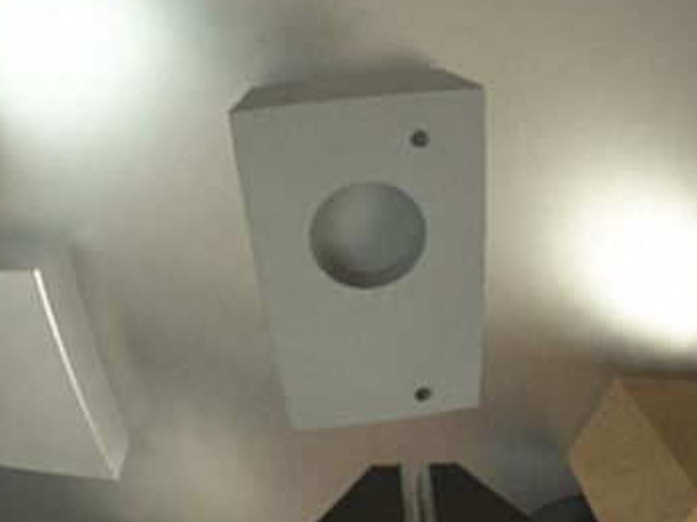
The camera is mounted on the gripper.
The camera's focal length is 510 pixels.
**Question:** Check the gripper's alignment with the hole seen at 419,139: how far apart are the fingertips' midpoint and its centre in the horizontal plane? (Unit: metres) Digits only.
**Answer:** 0.052

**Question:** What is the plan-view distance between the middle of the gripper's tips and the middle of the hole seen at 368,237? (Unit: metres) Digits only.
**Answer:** 0.018

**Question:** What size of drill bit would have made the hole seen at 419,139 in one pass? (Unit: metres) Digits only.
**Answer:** 0.006

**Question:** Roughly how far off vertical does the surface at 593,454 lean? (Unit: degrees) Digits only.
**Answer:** 0

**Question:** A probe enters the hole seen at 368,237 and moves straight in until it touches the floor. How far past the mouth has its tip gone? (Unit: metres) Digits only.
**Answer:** 0.012

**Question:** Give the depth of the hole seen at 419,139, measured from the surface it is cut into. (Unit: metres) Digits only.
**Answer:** 0.004

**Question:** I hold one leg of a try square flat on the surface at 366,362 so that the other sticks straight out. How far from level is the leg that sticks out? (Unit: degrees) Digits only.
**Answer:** 90

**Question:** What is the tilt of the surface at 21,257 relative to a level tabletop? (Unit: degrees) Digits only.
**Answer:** 90

